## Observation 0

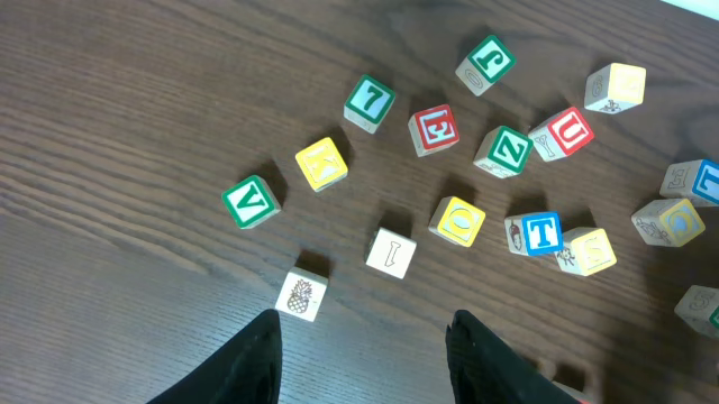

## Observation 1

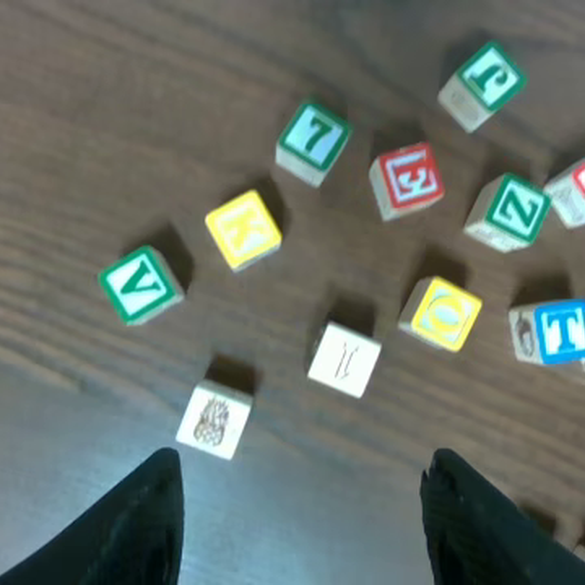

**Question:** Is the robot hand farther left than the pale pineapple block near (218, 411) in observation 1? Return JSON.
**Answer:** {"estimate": false}

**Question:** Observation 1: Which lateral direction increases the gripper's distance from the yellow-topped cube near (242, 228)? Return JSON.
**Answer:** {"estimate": "right"}

